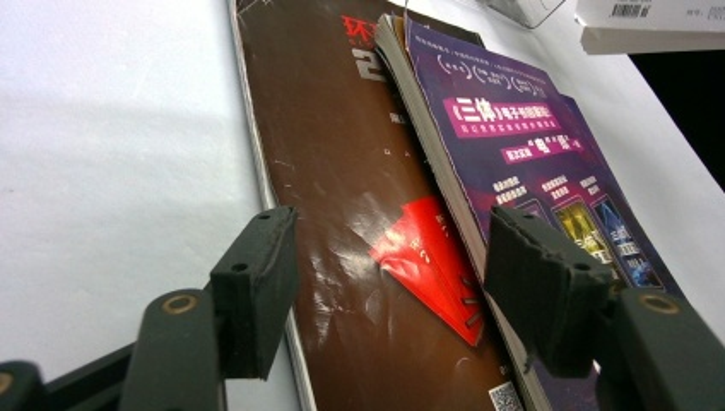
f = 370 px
3D dist the purple magazine @ (529, 161) to the spot at (619, 35) (centimeters) = 17
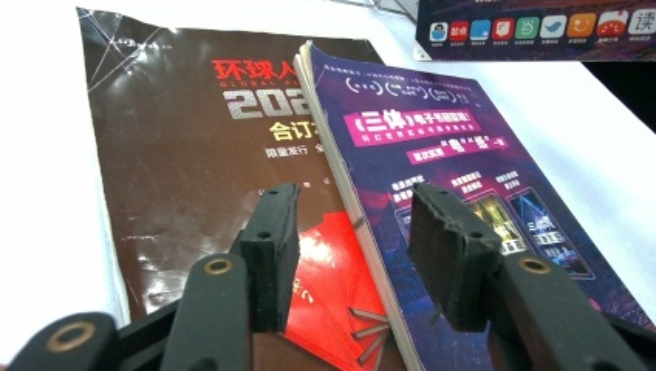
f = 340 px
3D dist the spot at (395, 303) to the dark brown magazine @ (178, 155) (centimeters) = 13
